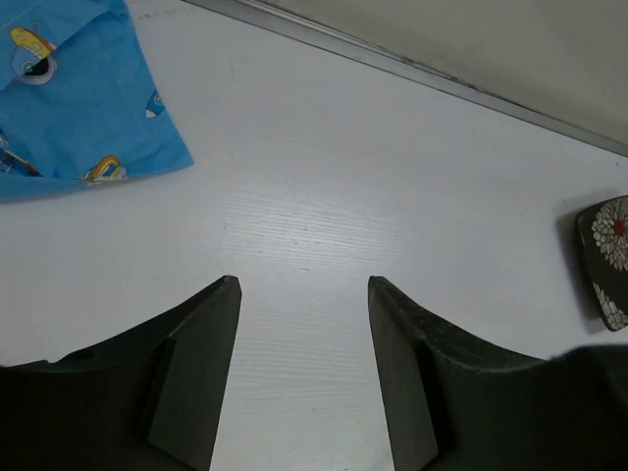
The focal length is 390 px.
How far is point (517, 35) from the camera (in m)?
0.476
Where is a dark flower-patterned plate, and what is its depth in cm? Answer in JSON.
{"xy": [602, 223], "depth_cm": 62.3}
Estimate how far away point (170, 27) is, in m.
0.399
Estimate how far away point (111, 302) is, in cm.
34.0
